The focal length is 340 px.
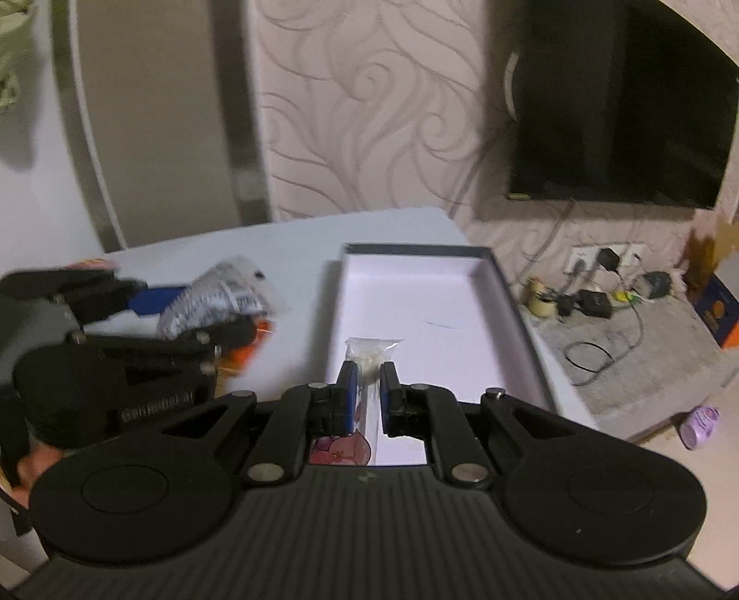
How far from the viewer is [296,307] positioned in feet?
1.205

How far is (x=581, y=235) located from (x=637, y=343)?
351mm

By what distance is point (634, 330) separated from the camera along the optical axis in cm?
77.5

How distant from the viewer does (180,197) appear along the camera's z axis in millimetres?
539

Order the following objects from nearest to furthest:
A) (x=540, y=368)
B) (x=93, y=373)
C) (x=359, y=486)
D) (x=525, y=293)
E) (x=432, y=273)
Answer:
(x=359, y=486), (x=93, y=373), (x=540, y=368), (x=432, y=273), (x=525, y=293)

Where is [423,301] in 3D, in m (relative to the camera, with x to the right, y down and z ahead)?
(0.057, 0.012, 0.367)

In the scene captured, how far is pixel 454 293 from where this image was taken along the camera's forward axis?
376 millimetres

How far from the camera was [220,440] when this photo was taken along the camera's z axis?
0.063 metres

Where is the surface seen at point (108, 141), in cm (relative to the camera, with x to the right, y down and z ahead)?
(-46.9, -26.7, 44.1)

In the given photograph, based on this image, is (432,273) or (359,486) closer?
(359,486)

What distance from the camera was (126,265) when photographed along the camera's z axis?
0.452 meters

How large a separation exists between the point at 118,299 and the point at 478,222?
70.1 cm

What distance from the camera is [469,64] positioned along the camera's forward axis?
0.509 metres

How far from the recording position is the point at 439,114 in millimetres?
567

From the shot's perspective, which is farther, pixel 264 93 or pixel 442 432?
pixel 264 93

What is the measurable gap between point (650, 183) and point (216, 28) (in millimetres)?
967

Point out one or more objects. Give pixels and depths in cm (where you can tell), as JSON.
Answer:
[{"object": "small clear packet", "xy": [370, 356]}, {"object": "low stone shelf", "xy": [647, 351], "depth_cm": 71.3}, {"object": "orange wrapper", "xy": [243, 356]}]

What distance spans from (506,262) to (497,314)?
1.677 ft
